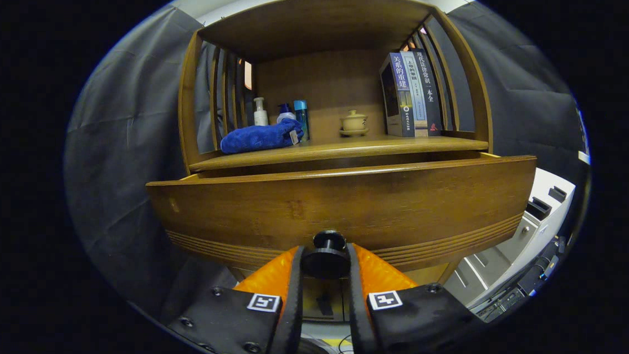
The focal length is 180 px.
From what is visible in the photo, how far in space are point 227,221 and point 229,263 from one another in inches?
2.91

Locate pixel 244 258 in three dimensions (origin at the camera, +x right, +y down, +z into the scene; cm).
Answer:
(-8.0, 10.4, 17.4)

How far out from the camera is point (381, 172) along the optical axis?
124 millimetres

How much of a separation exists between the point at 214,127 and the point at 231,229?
30.3 centimetres

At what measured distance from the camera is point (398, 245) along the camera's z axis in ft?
0.468

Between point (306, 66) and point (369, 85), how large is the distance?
22.4 centimetres

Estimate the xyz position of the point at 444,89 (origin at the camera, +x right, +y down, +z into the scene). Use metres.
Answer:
(0.289, -0.228, 0.285)

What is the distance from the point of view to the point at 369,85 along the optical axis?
497 mm

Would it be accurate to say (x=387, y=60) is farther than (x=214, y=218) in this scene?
Yes

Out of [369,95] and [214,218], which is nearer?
[214,218]

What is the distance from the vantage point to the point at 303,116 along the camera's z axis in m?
0.510

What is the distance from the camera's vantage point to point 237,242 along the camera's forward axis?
0.557 ft

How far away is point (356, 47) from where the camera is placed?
448 millimetres

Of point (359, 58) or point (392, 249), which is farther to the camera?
point (359, 58)

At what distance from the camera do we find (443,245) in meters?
0.135

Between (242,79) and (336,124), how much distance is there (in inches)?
13.70

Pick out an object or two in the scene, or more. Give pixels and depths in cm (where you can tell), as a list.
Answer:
- small lidded cup (353, 122): 45.8 cm
- drawer (343, 207): 13.8 cm
- countertop (348, 147)
- blue towel (260, 137): 34.9 cm

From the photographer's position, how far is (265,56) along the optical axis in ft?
1.552
